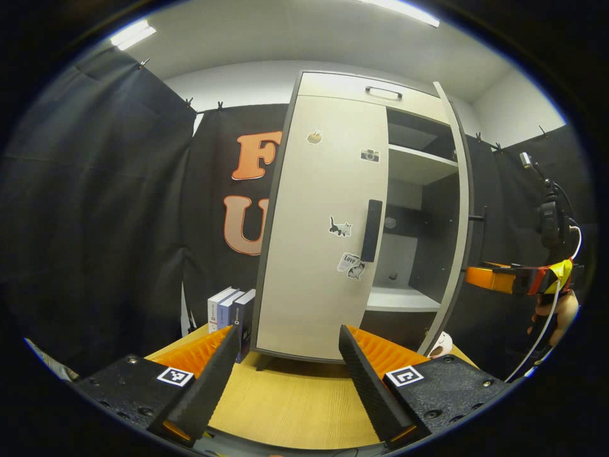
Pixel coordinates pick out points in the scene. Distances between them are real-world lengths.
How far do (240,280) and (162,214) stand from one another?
0.648 m

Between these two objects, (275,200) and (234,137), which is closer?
(275,200)

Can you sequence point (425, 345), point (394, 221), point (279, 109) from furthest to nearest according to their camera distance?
point (279, 109)
point (394, 221)
point (425, 345)

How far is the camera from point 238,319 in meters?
0.519

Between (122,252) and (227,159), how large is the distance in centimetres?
83.6

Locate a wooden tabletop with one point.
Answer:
(292, 400)

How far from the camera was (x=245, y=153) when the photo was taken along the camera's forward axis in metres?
1.062

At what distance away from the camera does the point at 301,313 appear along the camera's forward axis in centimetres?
46.1

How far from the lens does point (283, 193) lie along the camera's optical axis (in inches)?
18.52

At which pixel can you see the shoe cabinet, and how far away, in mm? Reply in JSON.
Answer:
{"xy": [330, 89], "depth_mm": 468}

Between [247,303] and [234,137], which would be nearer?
[247,303]

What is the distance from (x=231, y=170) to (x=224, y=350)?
113.5cm

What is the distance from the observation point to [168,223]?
1016mm

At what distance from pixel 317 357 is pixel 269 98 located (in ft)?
5.014

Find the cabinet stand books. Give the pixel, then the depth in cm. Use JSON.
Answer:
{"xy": [229, 314], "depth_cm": 51.2}

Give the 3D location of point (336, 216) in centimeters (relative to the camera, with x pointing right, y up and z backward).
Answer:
(7.3, 3.0, -45.7)

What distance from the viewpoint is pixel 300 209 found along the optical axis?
18.33 inches

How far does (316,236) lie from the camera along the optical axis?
46.1cm

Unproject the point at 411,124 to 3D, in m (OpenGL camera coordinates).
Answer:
(0.350, 0.379, -0.505)

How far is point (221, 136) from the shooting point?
3.558ft
